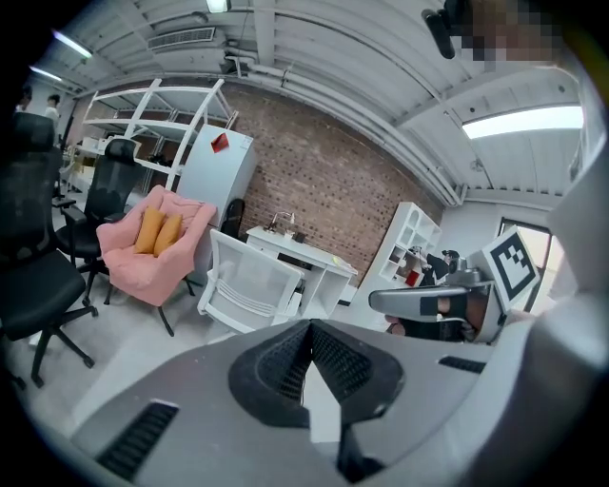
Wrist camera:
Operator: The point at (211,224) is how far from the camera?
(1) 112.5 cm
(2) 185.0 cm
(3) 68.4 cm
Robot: (1) 112.5 cm
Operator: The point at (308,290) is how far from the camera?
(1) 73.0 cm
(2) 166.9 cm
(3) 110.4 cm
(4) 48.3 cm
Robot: (2) 166.9 cm
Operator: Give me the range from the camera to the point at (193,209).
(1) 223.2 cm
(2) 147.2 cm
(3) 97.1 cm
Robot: (3) 97.1 cm
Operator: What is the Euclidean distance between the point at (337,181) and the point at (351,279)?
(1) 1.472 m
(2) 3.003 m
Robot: (1) 1.472 m
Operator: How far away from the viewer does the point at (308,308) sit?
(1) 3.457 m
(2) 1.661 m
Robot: (2) 1.661 m
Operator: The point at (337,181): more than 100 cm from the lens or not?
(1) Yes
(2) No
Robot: (1) Yes
